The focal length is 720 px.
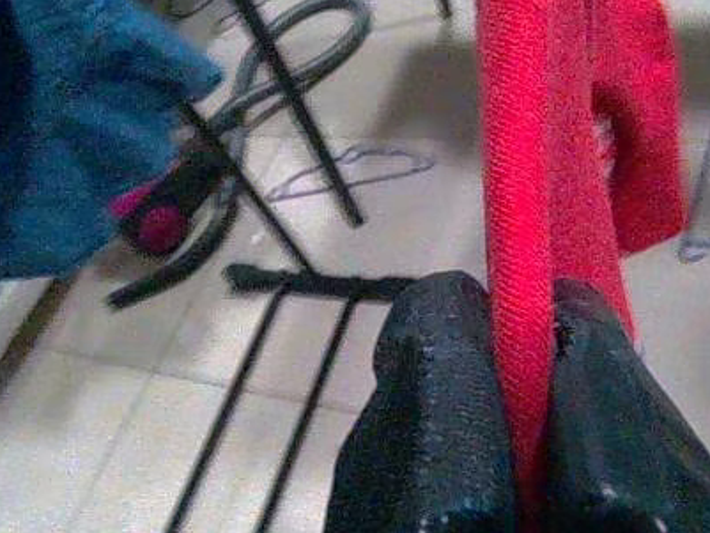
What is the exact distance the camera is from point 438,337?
0.071m

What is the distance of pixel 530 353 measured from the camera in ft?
0.218

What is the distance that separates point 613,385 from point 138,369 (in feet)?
3.886

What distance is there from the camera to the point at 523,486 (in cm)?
6.5

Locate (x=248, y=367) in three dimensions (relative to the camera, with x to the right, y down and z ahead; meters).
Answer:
(-0.152, 0.149, 1.091)

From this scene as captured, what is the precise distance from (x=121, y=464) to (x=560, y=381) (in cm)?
111.5

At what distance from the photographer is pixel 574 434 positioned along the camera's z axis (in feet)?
0.194

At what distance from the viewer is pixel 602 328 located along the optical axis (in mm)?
72

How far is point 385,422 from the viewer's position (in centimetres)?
6.6

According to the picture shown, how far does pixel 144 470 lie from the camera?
3.492 feet

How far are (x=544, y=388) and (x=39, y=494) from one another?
118.8cm

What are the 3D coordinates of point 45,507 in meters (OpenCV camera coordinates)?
(-0.439, 0.345, 1.093)

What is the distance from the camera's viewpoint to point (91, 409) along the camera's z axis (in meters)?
1.172

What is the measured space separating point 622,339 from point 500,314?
0.014 meters

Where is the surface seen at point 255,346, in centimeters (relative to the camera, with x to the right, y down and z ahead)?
(-14.5, 12.0, 111.1)

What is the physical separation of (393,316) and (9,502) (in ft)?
3.956

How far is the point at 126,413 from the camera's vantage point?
113.9cm
